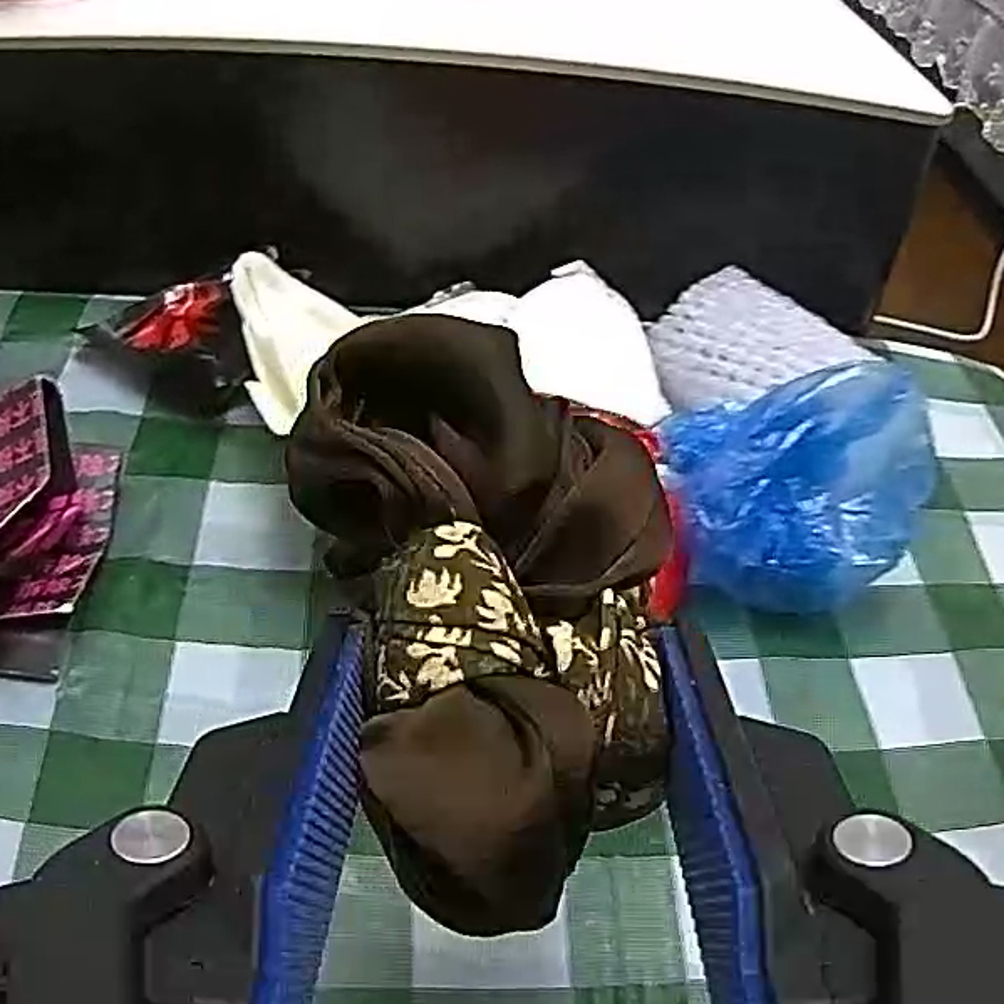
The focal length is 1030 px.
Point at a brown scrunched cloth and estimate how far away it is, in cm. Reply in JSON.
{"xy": [502, 522], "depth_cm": 11.4}
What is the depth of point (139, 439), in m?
0.297
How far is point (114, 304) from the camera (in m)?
0.343
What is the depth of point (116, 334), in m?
0.322
